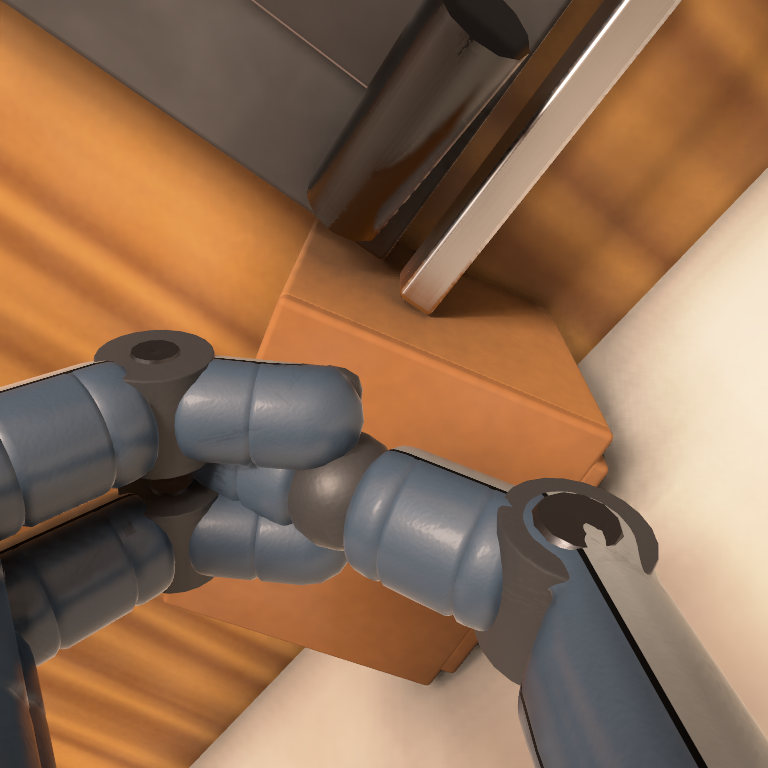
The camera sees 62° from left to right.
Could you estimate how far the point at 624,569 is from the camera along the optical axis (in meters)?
0.073

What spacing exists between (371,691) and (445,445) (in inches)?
5.81

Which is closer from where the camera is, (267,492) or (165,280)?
(267,492)

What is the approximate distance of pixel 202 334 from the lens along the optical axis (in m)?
0.270

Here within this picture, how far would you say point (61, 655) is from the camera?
0.371m

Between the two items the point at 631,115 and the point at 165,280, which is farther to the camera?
the point at 165,280

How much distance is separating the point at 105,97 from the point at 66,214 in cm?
4.8

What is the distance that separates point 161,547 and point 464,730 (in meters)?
0.156

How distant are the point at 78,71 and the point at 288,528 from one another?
0.202 m

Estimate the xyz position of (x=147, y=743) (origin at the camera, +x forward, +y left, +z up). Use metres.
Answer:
(0.410, 0.151, -0.229)

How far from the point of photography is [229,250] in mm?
252

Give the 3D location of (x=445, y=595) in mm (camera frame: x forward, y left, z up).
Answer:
(83, -8, -27)

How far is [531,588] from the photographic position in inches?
2.98

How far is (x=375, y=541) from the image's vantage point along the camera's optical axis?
0.086 meters

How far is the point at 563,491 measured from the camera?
0.087m

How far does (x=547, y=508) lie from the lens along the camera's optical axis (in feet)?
0.267

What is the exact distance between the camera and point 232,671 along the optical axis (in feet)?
1.228

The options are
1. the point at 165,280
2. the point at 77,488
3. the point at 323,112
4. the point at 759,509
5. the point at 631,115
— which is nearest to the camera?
the point at 77,488

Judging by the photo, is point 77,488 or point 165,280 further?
point 165,280

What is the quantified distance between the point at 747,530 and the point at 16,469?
15.9 cm

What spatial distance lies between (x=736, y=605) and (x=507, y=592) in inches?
4.01

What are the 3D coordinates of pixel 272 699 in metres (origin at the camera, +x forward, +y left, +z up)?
(0.363, 0.063, -0.178)

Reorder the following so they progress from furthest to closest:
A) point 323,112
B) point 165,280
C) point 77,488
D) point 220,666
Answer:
point 220,666 > point 165,280 > point 323,112 > point 77,488
